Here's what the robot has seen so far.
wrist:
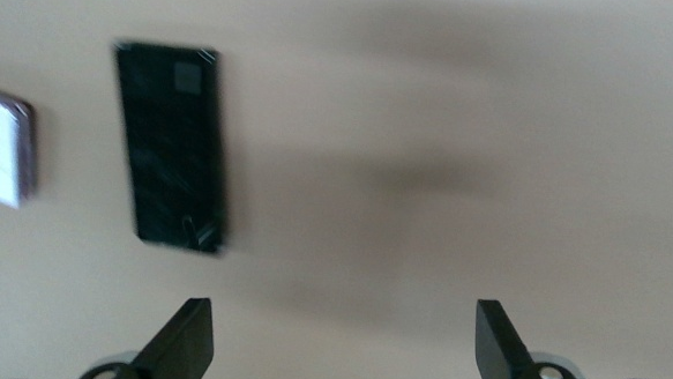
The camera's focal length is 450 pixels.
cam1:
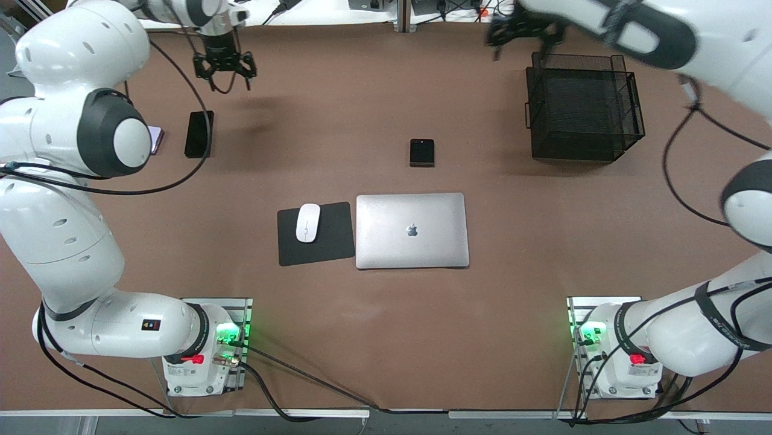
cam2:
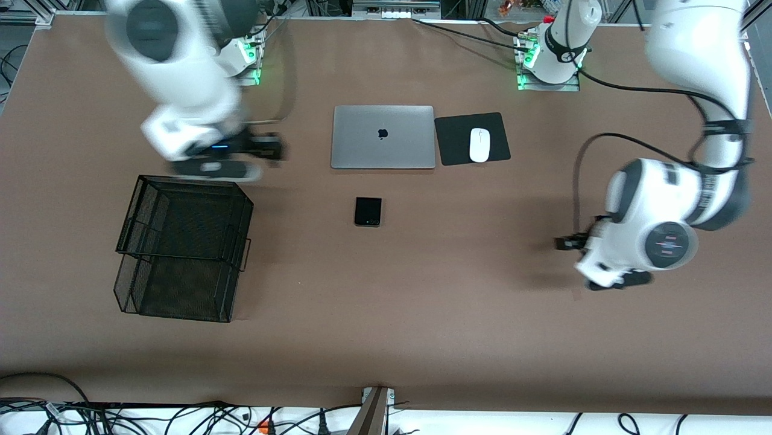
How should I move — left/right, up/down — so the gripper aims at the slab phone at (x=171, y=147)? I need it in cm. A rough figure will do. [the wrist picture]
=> Move 14 centimeters to the left and 4 centimeters up.
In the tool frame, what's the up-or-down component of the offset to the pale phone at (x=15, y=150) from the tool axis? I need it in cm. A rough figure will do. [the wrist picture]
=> 4 centimeters up relative to the gripper axis.
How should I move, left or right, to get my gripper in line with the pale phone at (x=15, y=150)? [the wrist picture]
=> Left.
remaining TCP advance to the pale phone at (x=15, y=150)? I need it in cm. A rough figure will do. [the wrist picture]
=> Approx. 18 centimeters.
